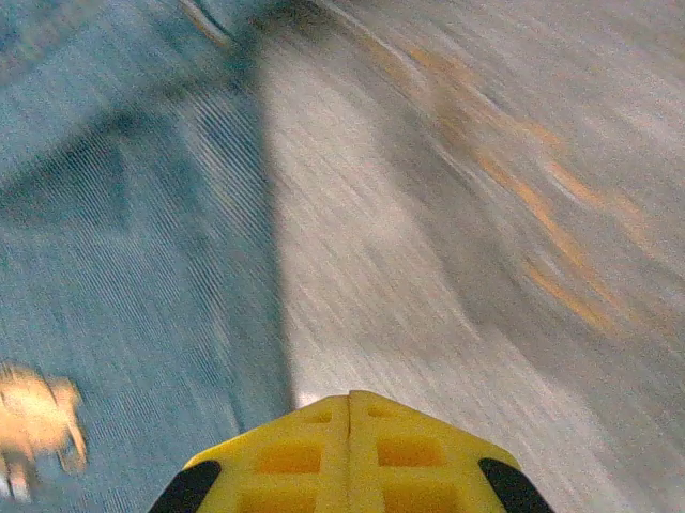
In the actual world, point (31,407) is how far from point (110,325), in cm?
4.3 cm

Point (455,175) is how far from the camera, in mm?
98 mm

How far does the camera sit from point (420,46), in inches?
3.6 in

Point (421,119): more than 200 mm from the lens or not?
no

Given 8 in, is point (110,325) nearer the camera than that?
yes

